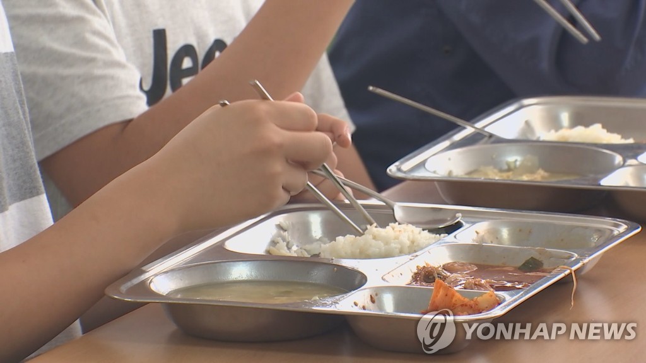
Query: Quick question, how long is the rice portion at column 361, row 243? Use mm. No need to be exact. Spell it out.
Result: One hundred twenty-two millimetres
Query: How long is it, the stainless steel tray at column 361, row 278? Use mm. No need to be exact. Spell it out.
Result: Three hundred forty-seven millimetres
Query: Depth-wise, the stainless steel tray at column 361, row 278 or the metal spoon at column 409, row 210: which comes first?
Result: The stainless steel tray
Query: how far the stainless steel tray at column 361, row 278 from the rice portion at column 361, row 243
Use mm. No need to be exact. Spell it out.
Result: Sixty-three millimetres
